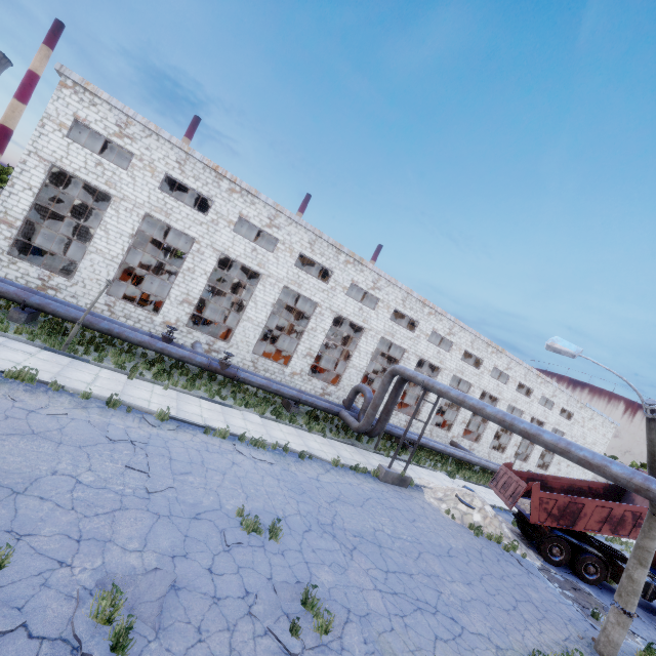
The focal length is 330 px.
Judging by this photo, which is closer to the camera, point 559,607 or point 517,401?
point 559,607

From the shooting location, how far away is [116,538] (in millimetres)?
6059

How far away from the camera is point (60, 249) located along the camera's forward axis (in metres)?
26.7

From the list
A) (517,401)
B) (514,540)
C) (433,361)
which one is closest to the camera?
(514,540)

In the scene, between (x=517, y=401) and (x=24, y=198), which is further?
(x=517, y=401)

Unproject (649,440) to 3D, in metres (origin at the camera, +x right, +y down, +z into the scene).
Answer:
(8.60, 3.00, 8.77)

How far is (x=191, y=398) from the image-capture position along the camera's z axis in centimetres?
1446

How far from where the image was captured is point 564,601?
12.1m

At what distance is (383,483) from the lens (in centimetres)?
1533

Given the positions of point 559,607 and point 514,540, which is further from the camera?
point 514,540

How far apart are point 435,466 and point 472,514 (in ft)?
22.3

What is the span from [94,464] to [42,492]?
138cm

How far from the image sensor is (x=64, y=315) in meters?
14.1

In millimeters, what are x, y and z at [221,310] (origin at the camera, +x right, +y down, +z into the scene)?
(-12493, -2112, 38625)

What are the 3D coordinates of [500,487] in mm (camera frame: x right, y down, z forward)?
(8960, 8269, 17016)

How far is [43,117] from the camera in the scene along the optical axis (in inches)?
634

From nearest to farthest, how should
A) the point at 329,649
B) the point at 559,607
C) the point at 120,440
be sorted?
the point at 329,649
the point at 120,440
the point at 559,607

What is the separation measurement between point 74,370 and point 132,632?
995 cm

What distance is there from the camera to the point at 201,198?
95.1ft

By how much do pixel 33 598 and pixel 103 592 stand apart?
0.84 meters

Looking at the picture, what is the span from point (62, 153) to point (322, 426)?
1967cm

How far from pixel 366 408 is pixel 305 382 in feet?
18.7

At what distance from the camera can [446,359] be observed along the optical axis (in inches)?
1163
